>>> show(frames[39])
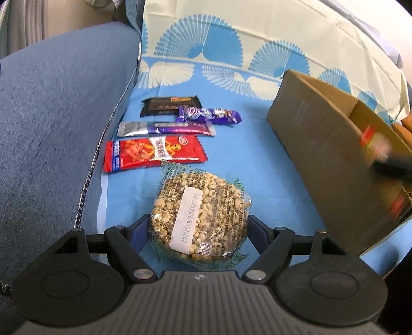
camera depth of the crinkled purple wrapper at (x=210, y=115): 13.2 inches
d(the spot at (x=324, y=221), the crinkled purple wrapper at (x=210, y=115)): 10.3 inches
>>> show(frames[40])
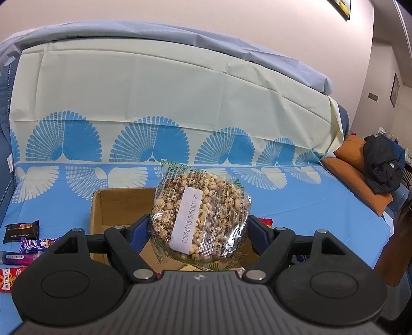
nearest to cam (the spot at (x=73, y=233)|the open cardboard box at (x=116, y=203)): the spot at (x=73, y=233)
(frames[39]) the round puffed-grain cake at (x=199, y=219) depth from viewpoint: 5.4 inches
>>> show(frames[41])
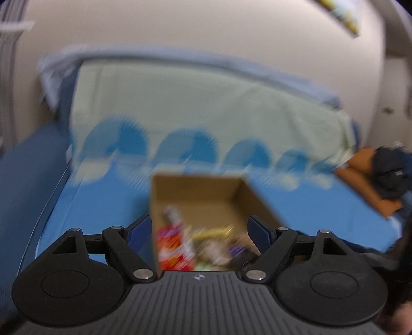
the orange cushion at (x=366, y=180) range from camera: 36.4 inches
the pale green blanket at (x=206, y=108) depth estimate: 30.5 inches
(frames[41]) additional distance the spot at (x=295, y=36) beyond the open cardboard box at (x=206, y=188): 11.0 inches
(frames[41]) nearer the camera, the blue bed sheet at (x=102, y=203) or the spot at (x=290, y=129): the blue bed sheet at (x=102, y=203)
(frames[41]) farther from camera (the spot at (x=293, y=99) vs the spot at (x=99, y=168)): the spot at (x=293, y=99)
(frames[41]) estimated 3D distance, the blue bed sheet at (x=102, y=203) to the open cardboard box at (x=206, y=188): 12.8 inches
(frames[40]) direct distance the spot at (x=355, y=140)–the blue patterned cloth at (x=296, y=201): 35.5 inches
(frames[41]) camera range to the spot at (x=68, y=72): 21.7 inches
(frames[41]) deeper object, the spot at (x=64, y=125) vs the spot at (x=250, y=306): the spot at (x=64, y=125)
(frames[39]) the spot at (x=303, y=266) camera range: 2.3 inches
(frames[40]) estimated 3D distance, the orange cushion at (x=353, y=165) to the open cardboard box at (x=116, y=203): 50.3 inches
